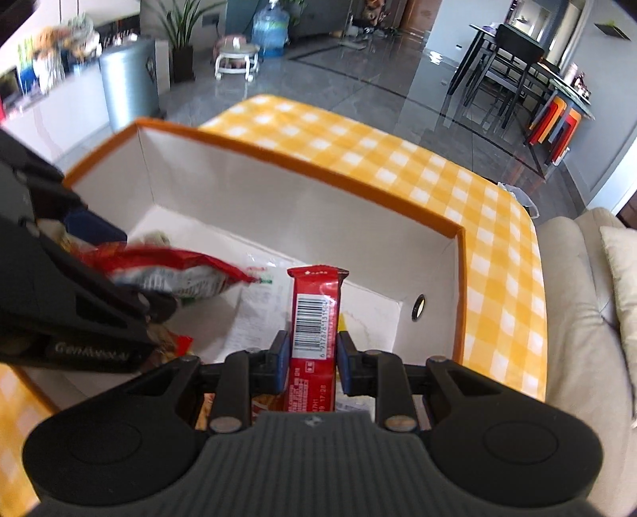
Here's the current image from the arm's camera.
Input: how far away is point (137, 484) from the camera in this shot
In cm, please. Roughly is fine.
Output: 3
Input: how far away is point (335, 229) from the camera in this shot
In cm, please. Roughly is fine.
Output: 24
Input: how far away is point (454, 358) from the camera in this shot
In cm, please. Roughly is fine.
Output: 14
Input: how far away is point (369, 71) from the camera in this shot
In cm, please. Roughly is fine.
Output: 197
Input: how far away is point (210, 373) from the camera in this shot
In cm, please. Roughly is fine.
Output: 8
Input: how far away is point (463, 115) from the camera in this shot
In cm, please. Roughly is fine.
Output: 187
